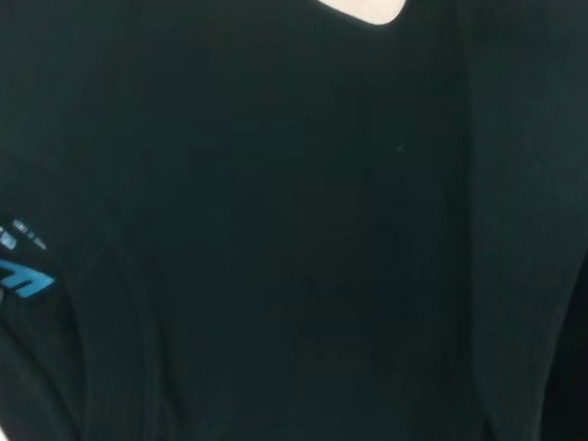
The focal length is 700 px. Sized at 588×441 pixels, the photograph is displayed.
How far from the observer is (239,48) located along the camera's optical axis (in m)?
0.250

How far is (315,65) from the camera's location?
0.244 meters

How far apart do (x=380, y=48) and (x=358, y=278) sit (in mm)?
78

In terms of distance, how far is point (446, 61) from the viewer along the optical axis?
24.0cm

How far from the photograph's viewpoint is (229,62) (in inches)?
9.86

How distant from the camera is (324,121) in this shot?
0.242 meters

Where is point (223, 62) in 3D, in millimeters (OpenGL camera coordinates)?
(-25, 56, -251)

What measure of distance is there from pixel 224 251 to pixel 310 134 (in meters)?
0.050

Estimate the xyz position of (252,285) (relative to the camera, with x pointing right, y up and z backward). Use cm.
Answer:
(-1.4, -2.2, -23.9)

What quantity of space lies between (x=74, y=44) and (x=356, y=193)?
117mm

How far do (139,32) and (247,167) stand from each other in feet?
0.211

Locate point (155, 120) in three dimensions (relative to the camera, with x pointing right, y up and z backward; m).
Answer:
(-0.049, 0.036, -0.254)

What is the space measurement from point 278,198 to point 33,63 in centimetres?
10.6

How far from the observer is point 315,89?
0.800ft

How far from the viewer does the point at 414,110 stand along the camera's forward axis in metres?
0.239

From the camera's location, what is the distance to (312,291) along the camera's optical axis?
234 millimetres

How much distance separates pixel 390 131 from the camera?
23.9cm
